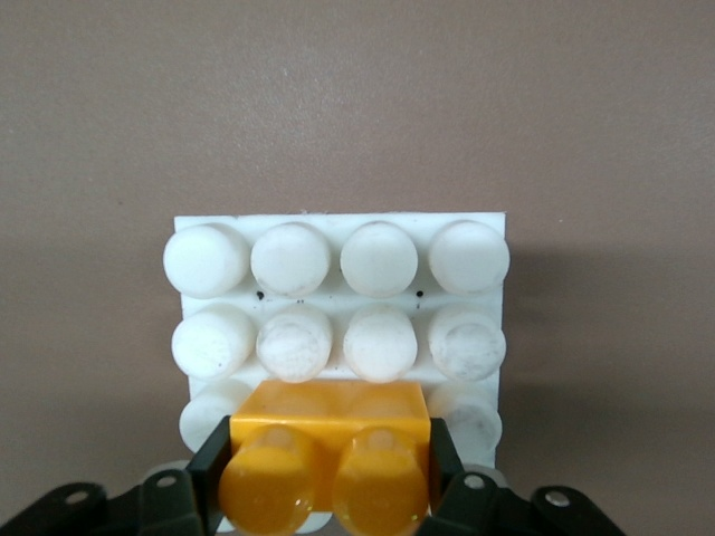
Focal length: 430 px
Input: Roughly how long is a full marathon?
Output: About 42.2 kilometres
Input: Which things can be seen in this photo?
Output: A yellow-orange toy brick, a white studded block, black gripper fingers and a plain brownish surface are in view.
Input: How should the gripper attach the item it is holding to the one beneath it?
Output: Line it up with the studs, then press down gently.
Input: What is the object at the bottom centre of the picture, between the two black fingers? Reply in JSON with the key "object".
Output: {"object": "yellow-orange toy brick"}
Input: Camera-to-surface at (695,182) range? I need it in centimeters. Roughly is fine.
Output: 16 cm
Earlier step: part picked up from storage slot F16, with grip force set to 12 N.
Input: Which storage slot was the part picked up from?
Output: The part was picked up from storage slot F16.
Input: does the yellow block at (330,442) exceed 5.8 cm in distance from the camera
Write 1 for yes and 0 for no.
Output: 1
